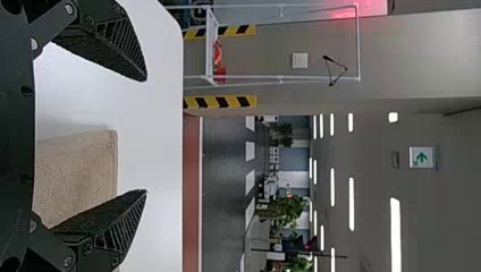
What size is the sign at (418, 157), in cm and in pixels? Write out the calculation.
True size ≈ 24.1 cm
Edge pixels: (410, 157), (433, 157)
Apparent size = 433 − 410 = 23 px
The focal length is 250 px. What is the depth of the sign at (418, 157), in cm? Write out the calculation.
Distance = focal length × true size / apparent size = 250 × 24.1 / 23 = 262.0 cm
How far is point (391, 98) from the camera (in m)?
1.875
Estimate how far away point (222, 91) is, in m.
2.125
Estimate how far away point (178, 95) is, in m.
0.527
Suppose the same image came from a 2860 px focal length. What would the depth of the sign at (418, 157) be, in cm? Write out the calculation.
Distance = focal length × true size / apparent size = 2860 × 24.1 / 23 = 2996.8 cm
